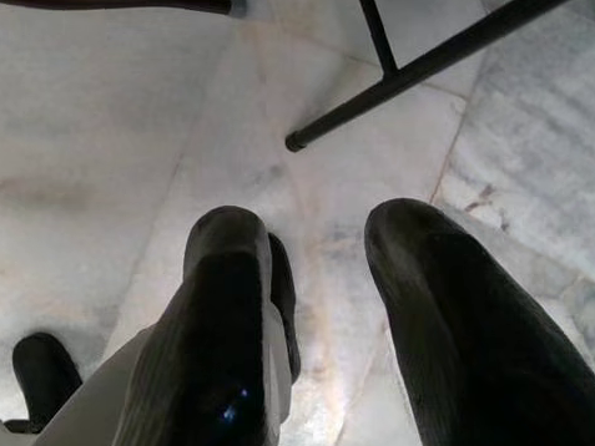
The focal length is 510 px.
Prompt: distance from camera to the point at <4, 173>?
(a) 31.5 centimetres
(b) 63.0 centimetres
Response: (b) 63.0 centimetres

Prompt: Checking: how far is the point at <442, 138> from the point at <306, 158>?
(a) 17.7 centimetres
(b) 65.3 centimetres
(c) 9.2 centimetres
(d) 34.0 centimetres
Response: (a) 17.7 centimetres

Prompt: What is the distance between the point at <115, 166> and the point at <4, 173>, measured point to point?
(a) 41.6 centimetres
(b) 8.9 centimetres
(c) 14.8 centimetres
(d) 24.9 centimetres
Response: (c) 14.8 centimetres

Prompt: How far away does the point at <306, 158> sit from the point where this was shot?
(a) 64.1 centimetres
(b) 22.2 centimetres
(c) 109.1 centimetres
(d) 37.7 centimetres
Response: (a) 64.1 centimetres

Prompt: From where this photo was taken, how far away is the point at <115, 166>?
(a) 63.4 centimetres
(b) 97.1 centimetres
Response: (a) 63.4 centimetres

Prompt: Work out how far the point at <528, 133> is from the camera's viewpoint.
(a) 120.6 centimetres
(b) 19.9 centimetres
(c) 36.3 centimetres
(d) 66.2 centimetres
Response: (d) 66.2 centimetres

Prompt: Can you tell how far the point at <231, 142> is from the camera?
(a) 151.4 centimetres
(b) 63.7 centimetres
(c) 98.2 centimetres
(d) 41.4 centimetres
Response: (b) 63.7 centimetres

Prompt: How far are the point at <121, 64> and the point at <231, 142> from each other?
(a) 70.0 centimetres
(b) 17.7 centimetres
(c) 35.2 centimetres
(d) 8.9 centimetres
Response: (b) 17.7 centimetres

